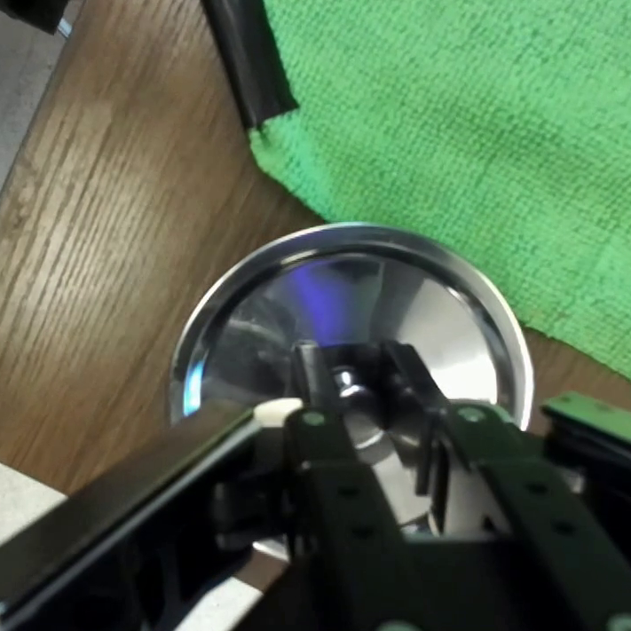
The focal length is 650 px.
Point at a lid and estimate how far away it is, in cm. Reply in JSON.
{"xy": [349, 282], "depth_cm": 17.3}
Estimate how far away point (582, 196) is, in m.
0.175
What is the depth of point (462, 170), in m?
0.176
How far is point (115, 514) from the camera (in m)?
0.096
